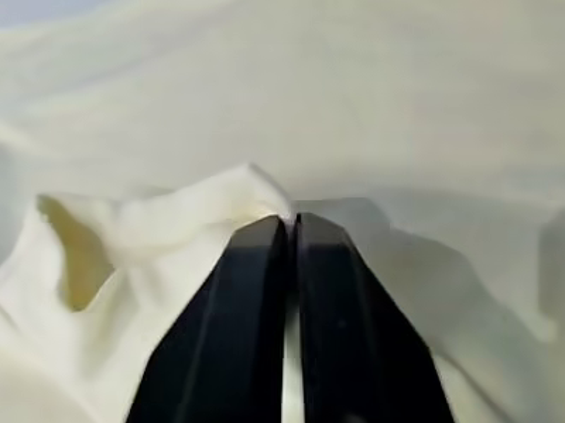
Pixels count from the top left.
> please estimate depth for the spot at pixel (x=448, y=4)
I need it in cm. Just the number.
17.6
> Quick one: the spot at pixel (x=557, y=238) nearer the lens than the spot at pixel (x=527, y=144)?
Yes.
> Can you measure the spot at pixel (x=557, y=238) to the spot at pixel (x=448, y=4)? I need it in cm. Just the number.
11.4
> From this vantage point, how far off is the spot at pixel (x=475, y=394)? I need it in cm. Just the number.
10.4
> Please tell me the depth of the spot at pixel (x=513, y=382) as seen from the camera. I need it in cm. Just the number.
10.4
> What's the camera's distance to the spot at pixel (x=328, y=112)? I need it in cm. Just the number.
18.0
